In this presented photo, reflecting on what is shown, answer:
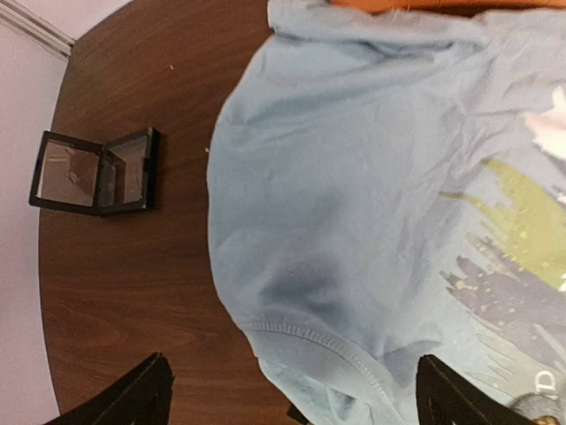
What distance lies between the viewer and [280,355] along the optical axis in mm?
155

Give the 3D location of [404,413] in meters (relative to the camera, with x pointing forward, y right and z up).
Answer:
(0.127, 0.061, -0.101)

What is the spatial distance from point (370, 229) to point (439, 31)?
0.14 meters

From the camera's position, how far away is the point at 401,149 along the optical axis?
6.49 inches

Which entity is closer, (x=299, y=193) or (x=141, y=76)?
(x=299, y=193)

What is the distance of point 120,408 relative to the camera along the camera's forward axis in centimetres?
6.0

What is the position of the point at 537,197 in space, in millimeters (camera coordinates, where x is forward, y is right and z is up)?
(135, 147, 15)

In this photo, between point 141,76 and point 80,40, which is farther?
point 80,40

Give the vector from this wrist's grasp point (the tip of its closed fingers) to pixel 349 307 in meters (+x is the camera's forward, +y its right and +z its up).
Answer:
(0.064, 0.032, 0.006)

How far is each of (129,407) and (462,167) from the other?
0.19m

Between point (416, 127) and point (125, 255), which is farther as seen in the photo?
point (125, 255)

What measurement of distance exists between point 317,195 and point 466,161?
0.09 meters

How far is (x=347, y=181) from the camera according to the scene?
6.72 inches

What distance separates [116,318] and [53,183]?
0.13 metres

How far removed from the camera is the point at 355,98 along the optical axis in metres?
0.18

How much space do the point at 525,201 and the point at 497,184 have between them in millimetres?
21

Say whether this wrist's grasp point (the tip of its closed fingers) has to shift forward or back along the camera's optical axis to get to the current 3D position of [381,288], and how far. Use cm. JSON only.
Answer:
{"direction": "forward", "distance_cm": 6.3}

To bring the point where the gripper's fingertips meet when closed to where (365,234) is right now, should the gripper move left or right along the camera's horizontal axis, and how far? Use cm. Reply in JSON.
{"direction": "right", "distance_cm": 4.1}

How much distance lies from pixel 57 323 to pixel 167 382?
0.921ft

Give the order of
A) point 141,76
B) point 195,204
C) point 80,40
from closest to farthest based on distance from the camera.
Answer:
point 195,204 → point 141,76 → point 80,40

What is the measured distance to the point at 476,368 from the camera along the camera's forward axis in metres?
0.13

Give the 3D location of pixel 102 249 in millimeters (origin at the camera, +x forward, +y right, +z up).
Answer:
(239, -175, -26)

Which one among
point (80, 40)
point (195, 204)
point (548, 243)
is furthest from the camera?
point (80, 40)

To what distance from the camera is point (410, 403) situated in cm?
12.7

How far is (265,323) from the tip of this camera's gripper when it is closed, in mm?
71

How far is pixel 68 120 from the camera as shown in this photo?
29.5 centimetres

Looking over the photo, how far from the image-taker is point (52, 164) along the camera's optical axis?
0.20 m
